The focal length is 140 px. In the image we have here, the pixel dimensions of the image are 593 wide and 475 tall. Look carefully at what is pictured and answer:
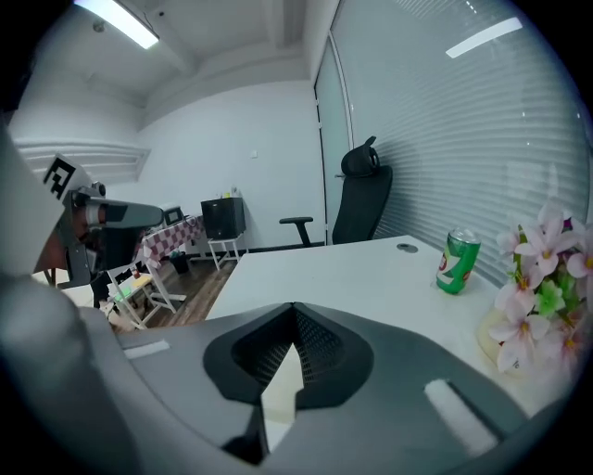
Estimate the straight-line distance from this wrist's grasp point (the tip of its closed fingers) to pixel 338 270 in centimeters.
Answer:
23.8

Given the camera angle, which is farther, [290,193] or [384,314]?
[290,193]

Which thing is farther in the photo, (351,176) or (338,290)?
(351,176)

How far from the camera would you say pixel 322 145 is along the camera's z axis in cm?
161.7

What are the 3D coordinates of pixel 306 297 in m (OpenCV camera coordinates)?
(0.019, 0.115, 0.247)

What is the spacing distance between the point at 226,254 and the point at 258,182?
1209 millimetres

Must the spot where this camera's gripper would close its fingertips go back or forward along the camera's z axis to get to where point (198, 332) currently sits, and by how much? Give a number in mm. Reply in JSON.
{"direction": "back", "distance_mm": 49}

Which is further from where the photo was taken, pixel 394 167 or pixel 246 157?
pixel 246 157

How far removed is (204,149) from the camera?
1607mm

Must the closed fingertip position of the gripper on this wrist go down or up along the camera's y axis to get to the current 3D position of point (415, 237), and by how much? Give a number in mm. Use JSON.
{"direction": "up", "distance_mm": 41}

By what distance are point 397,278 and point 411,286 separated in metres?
0.036

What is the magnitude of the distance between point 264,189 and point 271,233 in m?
0.639

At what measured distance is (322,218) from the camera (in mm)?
2020

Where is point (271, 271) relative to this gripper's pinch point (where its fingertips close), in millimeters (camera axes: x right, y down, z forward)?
(-53, 37, 232)

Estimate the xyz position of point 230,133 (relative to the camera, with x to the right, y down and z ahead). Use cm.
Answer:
(-90.4, -139.8, 156.6)

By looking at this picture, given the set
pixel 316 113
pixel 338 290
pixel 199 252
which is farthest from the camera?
pixel 199 252

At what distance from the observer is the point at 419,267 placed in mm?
272

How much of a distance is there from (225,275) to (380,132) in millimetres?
1997

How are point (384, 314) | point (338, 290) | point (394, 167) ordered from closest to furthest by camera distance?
point (384, 314), point (338, 290), point (394, 167)

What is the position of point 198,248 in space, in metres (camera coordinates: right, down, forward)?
(-1.598, 0.215, 2.023)

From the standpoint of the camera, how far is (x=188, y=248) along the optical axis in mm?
2016

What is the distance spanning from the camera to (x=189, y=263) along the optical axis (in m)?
1.928

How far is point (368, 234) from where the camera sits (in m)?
0.539

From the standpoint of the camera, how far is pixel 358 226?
0.639 meters

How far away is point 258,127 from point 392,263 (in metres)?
2.099

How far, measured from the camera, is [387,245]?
1.317ft

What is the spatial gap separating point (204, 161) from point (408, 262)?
7.833 ft
